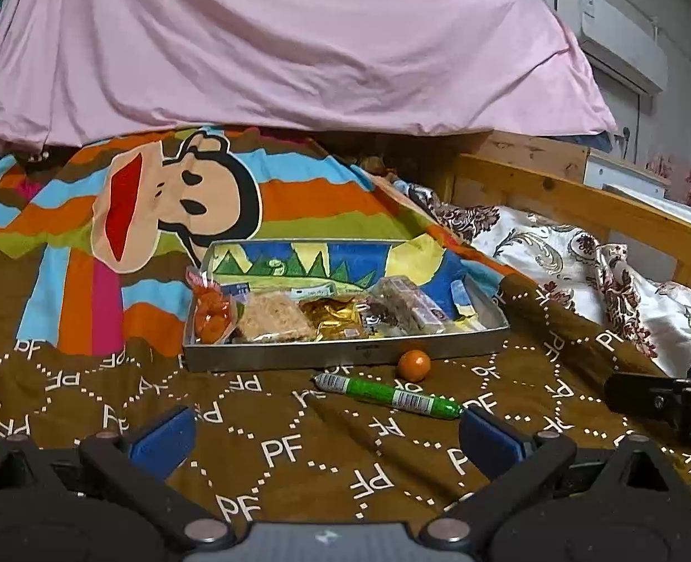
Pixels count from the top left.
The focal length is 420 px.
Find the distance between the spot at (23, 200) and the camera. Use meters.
Roughly 0.615 meters from the viewpoint.
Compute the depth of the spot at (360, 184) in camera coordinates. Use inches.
Depth: 32.2 inches.
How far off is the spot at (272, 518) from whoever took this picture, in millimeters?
I'd estimate 228 millimeters.
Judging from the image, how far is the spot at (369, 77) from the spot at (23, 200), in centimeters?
That's roughly 74.4 centimeters.
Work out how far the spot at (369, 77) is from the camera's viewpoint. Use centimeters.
80.3 centimeters.
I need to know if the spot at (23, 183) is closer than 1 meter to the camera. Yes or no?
yes
